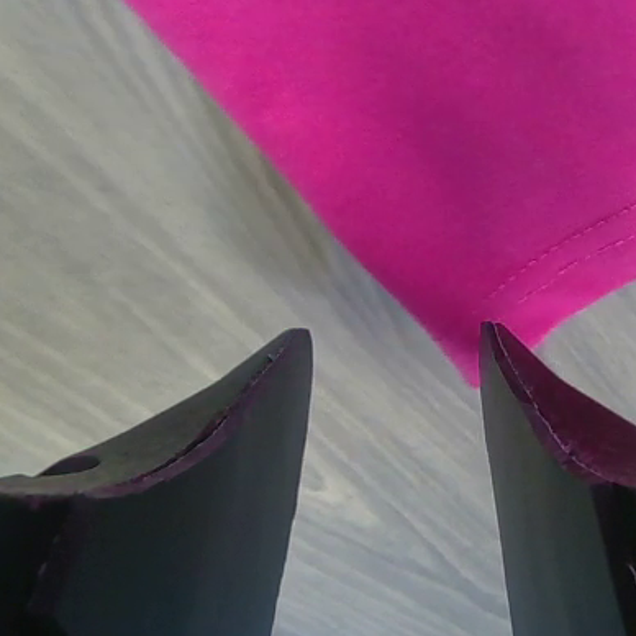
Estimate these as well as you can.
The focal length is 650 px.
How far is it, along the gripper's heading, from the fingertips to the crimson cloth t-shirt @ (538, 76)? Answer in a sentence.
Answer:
The fingertips would draw level with the crimson cloth t-shirt @ (538, 76) after a forward move of 0.030 m.
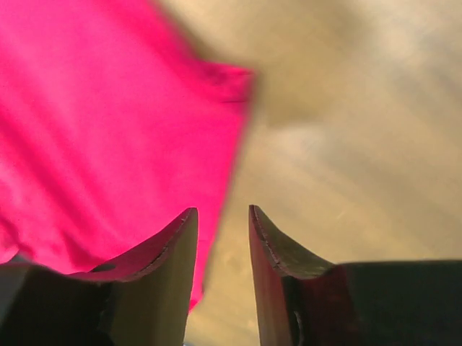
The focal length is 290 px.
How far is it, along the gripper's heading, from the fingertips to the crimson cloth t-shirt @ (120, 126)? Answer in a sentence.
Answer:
The fingertips would draw level with the crimson cloth t-shirt @ (120, 126) after a forward move of 0.080 m.
